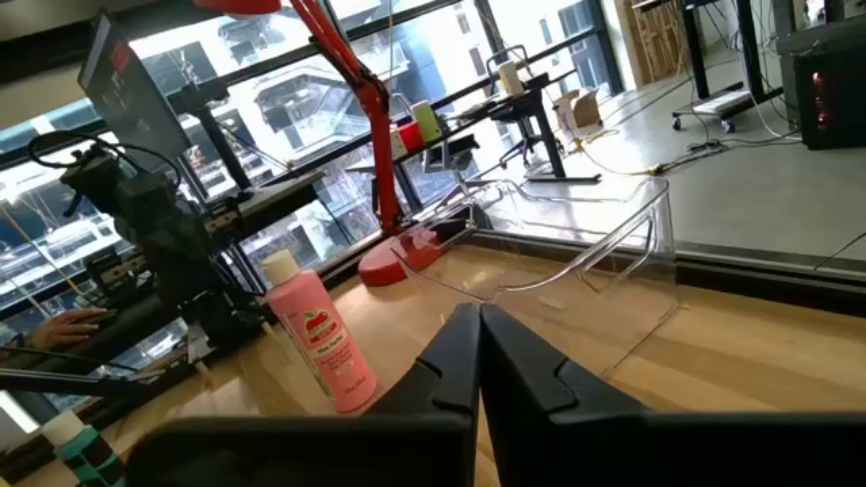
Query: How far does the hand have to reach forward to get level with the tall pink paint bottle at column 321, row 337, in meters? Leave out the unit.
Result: 0.24
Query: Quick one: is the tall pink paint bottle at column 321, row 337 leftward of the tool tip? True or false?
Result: True.
